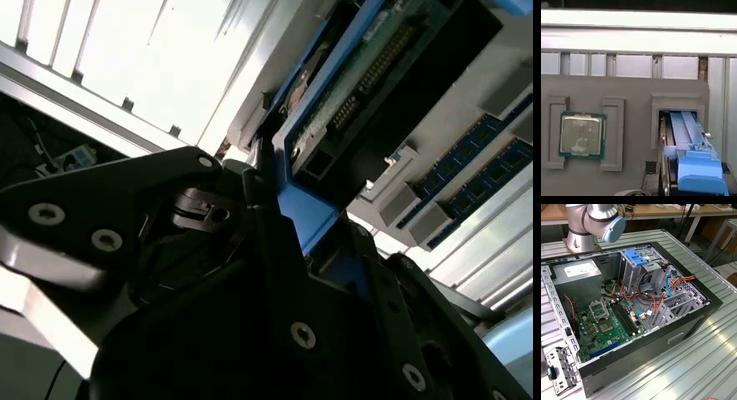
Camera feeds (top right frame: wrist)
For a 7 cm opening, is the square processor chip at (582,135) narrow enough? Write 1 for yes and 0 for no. 1
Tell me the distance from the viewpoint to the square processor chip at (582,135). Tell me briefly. About 24.8 cm.
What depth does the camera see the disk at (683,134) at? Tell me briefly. Roughly 17.4 cm from the viewpoint.
